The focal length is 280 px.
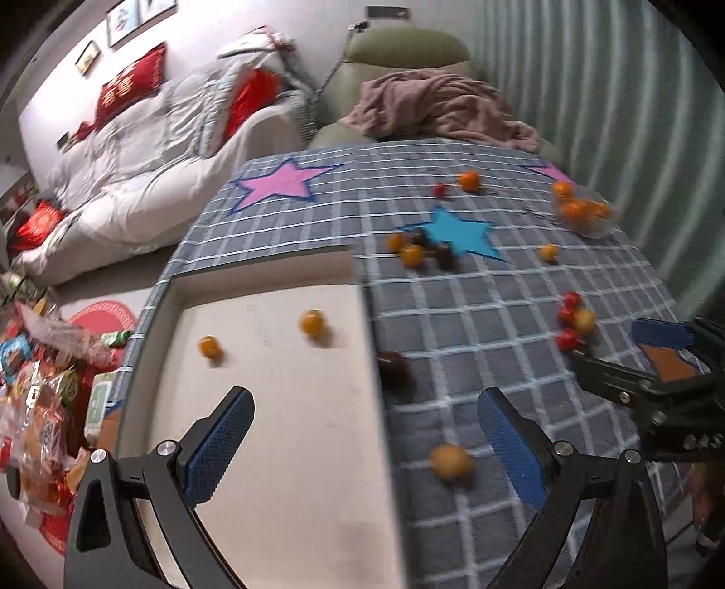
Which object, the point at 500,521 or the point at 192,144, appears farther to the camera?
the point at 192,144

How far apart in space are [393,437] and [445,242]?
0.195 meters

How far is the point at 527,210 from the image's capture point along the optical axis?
1.182 ft

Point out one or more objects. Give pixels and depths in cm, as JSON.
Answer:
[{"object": "tray", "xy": [281, 408], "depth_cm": 19.2}]

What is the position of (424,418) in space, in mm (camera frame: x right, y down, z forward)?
(42, 77, 185)

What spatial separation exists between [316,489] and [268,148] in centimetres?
97.4

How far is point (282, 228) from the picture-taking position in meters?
0.351

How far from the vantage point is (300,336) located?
23.3cm

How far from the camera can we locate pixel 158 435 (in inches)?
6.75

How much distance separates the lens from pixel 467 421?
0.180 metres

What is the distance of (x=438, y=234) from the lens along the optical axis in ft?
1.053

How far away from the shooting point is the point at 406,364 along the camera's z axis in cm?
19.7

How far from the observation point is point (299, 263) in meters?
0.266

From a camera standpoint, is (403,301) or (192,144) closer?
(403,301)

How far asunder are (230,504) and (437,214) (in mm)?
385

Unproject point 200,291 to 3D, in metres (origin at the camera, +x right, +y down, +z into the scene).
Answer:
(-0.184, -0.021, 0.273)

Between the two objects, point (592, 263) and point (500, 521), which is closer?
point (500, 521)

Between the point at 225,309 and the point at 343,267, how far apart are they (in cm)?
12.8
